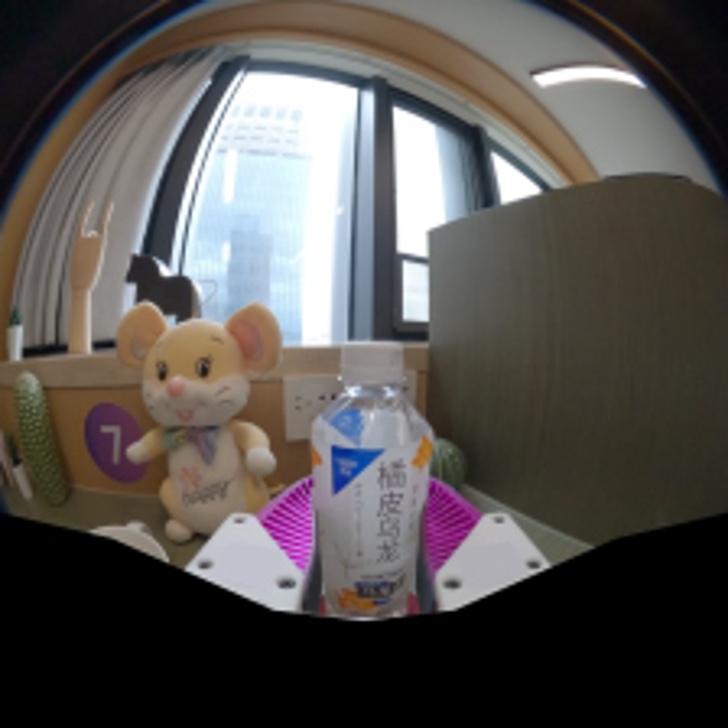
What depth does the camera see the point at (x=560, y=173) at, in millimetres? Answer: 1365 millimetres.
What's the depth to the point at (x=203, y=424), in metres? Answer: The camera is 0.235 metres from the point at (x=203, y=424).
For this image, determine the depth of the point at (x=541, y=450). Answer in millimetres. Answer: About 271 millimetres.
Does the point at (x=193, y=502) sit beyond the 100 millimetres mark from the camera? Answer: Yes.
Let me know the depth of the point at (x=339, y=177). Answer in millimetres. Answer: The depth is 1039 millimetres.
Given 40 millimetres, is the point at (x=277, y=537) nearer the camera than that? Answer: No.
